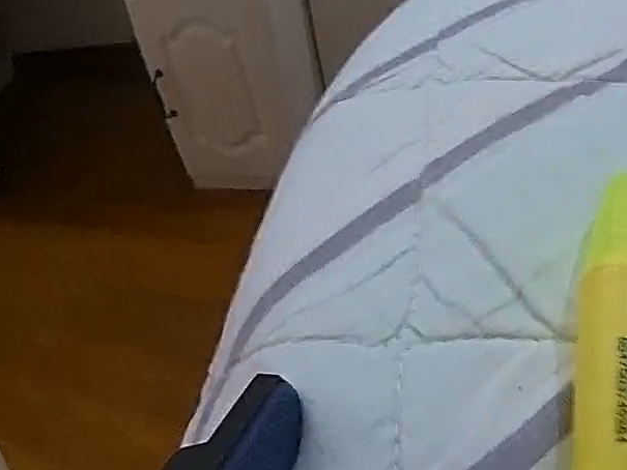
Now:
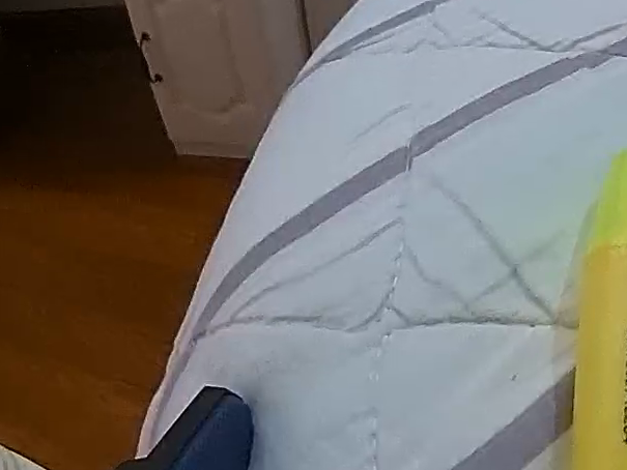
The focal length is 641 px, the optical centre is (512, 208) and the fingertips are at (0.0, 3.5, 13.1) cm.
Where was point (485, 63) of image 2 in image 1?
[488, 96]
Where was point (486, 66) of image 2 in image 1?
[489, 99]
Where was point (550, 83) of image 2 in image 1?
[550, 112]
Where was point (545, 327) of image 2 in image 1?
[548, 341]
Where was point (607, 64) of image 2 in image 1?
[603, 91]
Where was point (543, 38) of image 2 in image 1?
[541, 69]
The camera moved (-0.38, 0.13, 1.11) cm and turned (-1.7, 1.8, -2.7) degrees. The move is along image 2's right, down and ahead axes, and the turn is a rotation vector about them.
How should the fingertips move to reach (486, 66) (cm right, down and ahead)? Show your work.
In image 1: (489, 99)
Lens distortion: small
Corrected for the turn = (489, 99) rotated by (1.7, -1.8, 2.7) degrees = (474, 78)
Disparity in x = 474 − 486 = -12 px
Pixels from centre = 474 − 512 = -38 px
Depth = (focal length × move right − pixels from centre × move ahead) / disparity = (641 × (-0.38) − (-38) × 1.11) / (-12) = (-243.58 − (-42.18)) / (-12) = -201.4 / (-12) = 16.8 cm
Right of the camera = (x − centre x) × depth / focal length = (486 − 512) × 16.8 / 641 = -0.7 cm
Down from the camera = (y − centre y) × depth / focal length = (66 − 208) × 16.8 / 641 = -3.7 cm
Offset = (right, down, depth) − fingertips = (-0.7, -3.7, 16.8) − (0.0, 3.5, 13.1) = (-0.7, -7.2, 3.7) cm
Is that point where the fingertips would close? no
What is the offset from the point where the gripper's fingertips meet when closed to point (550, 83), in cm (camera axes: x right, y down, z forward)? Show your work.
In image 1: (550, 112)
Lens distortion: small
Corrected for the turn = (550, 112) rotated by (1.7, -1.8, 2.7) degrees = (535, 94)
Disparity in x = 535 − 550 = -15 px
Pixels from centre = 535 − 512 = 23 px
Depth = (focal length × move right − pixels from centre × move ahead) / disparity = (641 × (-0.38) − 23 × 1.11) / (-15) = (-243.58 − 25.53) / (-15) = -269.11 / (-15) = 17.9 cm
Right of the camera = (x − centre x) × depth / focal length = (550 − 512) × 17.9 / 641 = 1.1 cm
Down from the camera = (y − centre y) × depth / focal length = (83 − 208) × 17.9 / 641 = -3.5 cm
Offset = (right, down, depth) − fingertips = (1.1, -3.5, 17.9) − (0.0, 3.5, 13.1) = (1.1, -7.0, 4.8) cm
Is that point where the fingertips would close? no
